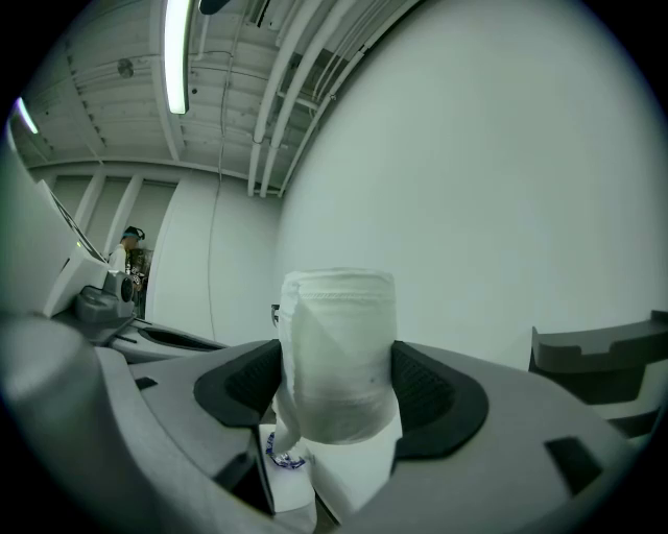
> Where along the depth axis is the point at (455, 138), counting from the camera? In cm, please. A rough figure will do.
19 cm
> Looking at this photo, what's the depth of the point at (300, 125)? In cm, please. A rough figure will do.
137 cm
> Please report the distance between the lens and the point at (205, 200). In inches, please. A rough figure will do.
69 in
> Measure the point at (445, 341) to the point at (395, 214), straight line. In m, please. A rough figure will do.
0.26 m
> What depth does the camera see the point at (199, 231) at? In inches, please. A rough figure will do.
65 in
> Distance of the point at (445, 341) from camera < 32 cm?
Yes
